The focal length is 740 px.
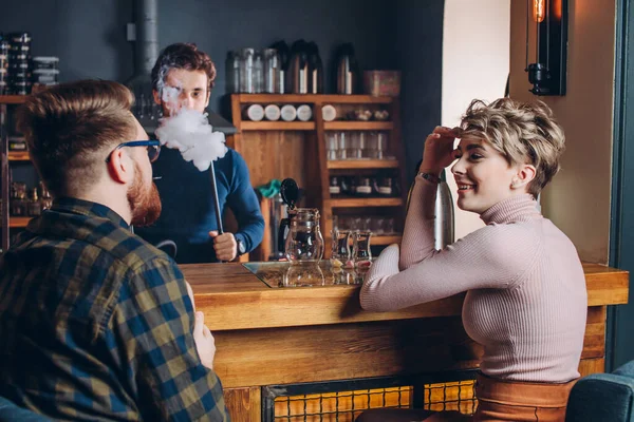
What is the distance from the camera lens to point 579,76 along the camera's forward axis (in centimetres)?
232

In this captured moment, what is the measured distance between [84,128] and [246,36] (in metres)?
4.09

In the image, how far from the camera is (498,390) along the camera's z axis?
1677 millimetres

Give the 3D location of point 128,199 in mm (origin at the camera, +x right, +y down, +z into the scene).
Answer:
(-359, -21, 1401)

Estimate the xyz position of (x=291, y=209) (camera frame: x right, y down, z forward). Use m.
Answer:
(-0.07, 0.00, 2.04)

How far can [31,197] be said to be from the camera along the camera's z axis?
466 centimetres

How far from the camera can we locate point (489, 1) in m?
4.77

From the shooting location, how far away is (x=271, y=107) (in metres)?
5.06

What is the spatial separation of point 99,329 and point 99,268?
0.34 feet

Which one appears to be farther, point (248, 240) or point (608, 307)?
point (248, 240)

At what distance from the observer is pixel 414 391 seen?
208cm

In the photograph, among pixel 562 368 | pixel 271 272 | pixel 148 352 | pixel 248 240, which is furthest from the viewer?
pixel 248 240

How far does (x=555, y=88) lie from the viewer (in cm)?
240

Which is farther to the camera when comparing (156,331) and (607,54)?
(607,54)

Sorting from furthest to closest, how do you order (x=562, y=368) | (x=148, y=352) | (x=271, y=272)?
(x=271, y=272)
(x=562, y=368)
(x=148, y=352)

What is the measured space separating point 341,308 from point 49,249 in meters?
0.84

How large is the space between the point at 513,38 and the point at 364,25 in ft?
10.0

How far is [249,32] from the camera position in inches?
208

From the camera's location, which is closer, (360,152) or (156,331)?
(156,331)

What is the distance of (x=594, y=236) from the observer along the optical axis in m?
2.29

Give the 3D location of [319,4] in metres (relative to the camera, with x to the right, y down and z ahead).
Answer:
(0.02, -1.52, 5.43)

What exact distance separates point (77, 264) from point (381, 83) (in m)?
4.29

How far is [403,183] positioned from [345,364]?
339 cm
